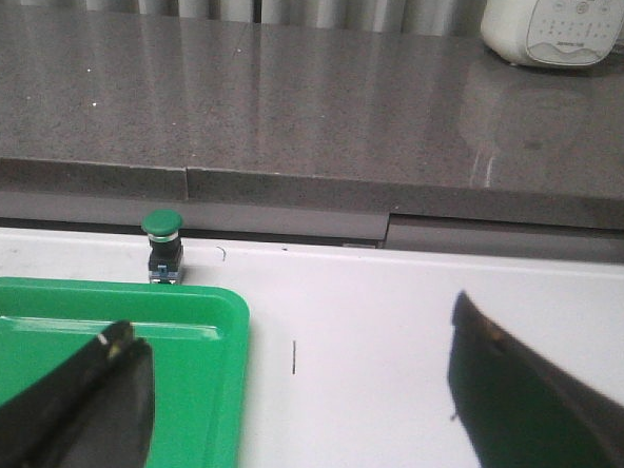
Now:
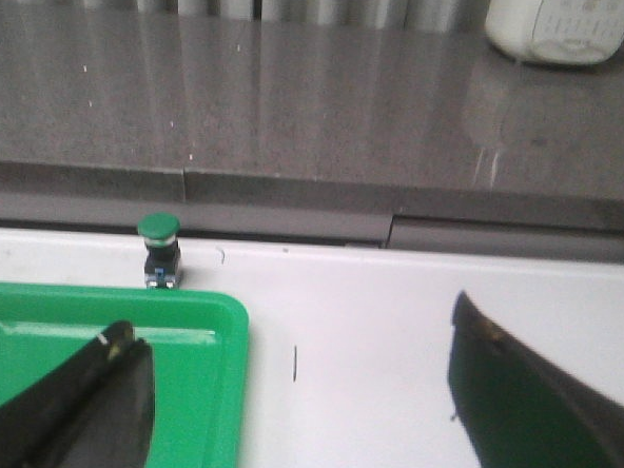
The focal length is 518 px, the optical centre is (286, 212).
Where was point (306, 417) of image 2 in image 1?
[305, 408]
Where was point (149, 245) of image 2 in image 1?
[152, 240]
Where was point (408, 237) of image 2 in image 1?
[405, 236]
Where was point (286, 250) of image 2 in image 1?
[285, 249]
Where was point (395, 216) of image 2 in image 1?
[392, 215]
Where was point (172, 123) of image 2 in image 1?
[174, 123]
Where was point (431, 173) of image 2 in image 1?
[427, 173]
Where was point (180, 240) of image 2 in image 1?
[183, 239]
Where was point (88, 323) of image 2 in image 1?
[92, 318]
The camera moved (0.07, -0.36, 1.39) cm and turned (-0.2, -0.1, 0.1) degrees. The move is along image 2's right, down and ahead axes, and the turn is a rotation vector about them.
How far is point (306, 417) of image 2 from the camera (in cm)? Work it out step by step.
In image 1: (305, 408)
Lens distortion: small
With the camera's turn undone = (305, 408) rotated by (0.2, 0.1, -0.1) degrees = (306, 406)
Parallax in y = 406 − 417 = -11 px
Pixels from centre = 406 − 212 = 194 px
Depth = (focal length × move down − pixels from centre × move ahead) ÷ parallax = (518 × (-0.36) − 194 × 1.39) ÷ (-11) = (-186.48 − 269.66) ÷ (-11) = -456.14 ÷ (-11) = 41.5 cm
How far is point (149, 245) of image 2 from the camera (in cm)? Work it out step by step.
In image 1: (152, 240)
Lens distortion: small
With the camera's turn undone = (152, 240) rotated by (0.2, 0.1, -0.1) degrees = (153, 238)
Parallax in y = 238 − 245 = -7 px, too small to triangulate
Depth ≈ 48.7 cm
